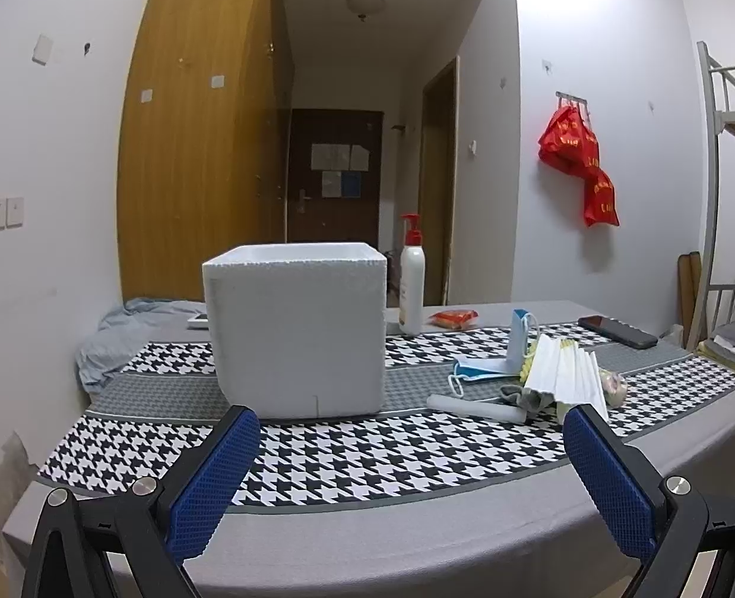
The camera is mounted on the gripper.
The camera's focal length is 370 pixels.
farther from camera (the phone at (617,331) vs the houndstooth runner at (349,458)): phone
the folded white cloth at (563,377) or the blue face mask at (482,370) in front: folded white cloth
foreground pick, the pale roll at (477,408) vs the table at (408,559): table
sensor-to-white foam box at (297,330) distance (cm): 33.7
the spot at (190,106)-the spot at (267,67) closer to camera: spot at (190,106)
